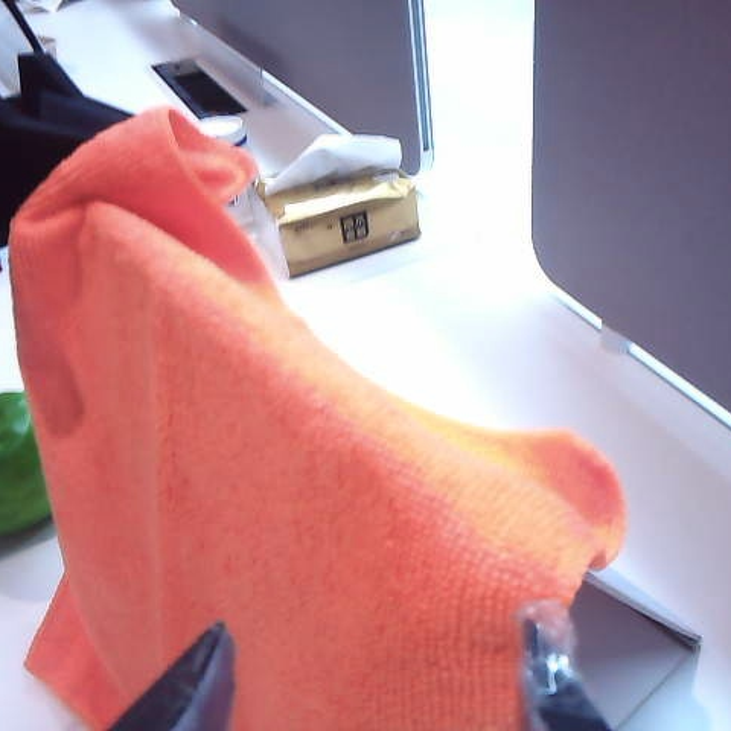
**Question:** Along the gripper's forward direction, how far do the fingertips have left to the cloth at pixel x=297, y=503 (centimetres)? Number only.
**Answer:** 6.3

**Question:** how far is the cloth at pixel x=297, y=503 off the gripper centerline, left or right (centimetres)? Number only. Positive means right.
**Answer:** -2.8

